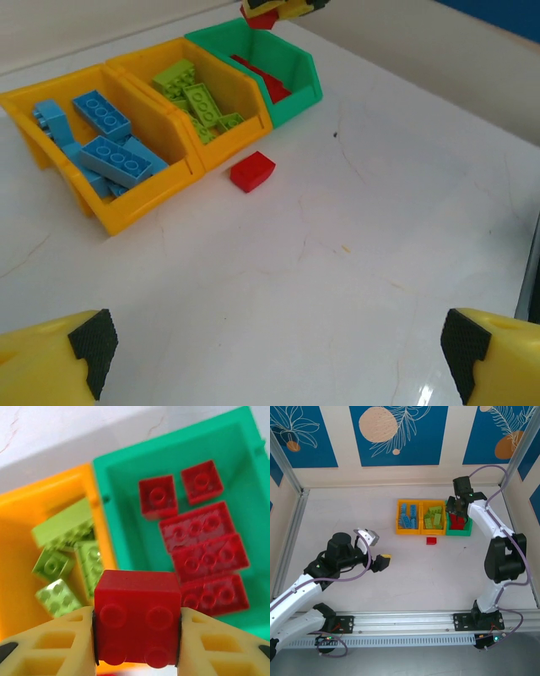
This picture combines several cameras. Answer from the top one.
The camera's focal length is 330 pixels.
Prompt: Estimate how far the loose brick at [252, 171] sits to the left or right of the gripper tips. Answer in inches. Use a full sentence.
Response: To line the gripper up with the loose brick at [252, 171], it needs to move 1.0 in left.

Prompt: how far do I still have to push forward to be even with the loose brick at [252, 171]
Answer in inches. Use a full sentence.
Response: Along the tool axis, the loose brick at [252, 171] sits beyond the tool tip by 12.0 in.

